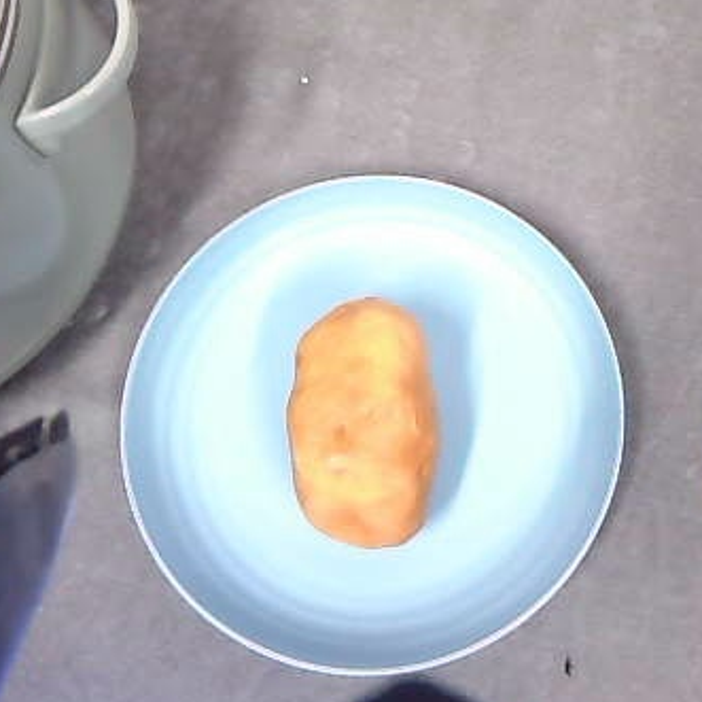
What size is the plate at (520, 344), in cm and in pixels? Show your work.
Actual span ≈ 19.6 cm
Edges: (121, 425), (622, 425)
Apparent span = 622 − 121 = 501 px
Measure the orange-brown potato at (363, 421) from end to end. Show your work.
Actual span ≈ 9.0 cm
Edges: (363, 300), (363, 546)
Apparent span = 546 − 300 = 246 px
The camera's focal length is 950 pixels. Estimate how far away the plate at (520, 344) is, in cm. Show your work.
Distance from the camera = focal length × actual span ÷ apparent span = 950 × 19.6 ÷ 501 = 37.2 cm
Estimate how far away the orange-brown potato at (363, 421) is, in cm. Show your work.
Distance from the camera = focal length × actual span ÷ apparent span = 950 × 9.0 ÷ 246 = 34.8 cm
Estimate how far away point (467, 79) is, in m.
0.46
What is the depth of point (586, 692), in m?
0.35
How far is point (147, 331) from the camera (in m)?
0.39
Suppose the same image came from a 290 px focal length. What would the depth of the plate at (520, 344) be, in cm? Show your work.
Distance from the camera = focal length × actual span ÷ apparent span = 290 × 19.6 ÷ 501 = 11.3 cm
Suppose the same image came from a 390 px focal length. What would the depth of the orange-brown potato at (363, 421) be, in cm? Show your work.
Distance from the camera = focal length × actual span ÷ apparent span = 390 × 9.0 ÷ 246 = 14.3 cm
